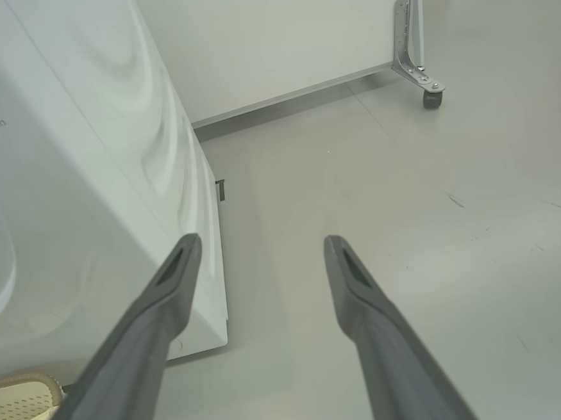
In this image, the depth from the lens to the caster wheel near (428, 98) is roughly 781 mm.
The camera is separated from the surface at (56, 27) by 218 mm.
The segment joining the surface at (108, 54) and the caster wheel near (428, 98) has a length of 714 mm.
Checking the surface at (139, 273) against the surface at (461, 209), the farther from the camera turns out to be the surface at (461, 209).
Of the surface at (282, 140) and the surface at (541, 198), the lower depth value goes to the surface at (541, 198).
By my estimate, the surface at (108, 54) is 300 mm from the camera.
